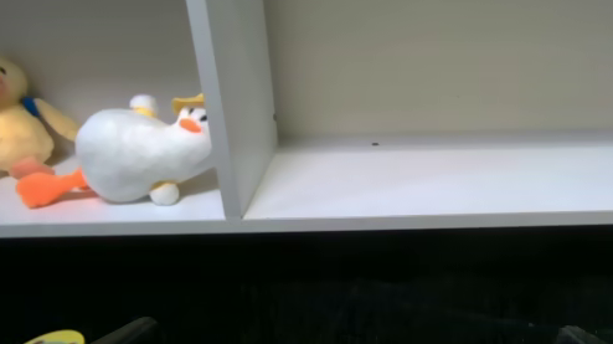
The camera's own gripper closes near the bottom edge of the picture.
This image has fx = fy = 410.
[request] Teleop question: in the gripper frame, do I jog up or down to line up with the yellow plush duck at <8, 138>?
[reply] down
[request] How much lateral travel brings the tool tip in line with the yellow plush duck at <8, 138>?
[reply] 335 millimeters to the left
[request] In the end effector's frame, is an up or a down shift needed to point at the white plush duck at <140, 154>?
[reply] down
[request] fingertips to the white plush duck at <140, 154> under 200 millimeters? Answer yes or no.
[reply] no
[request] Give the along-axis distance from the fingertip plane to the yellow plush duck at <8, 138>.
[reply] ~284 millimeters
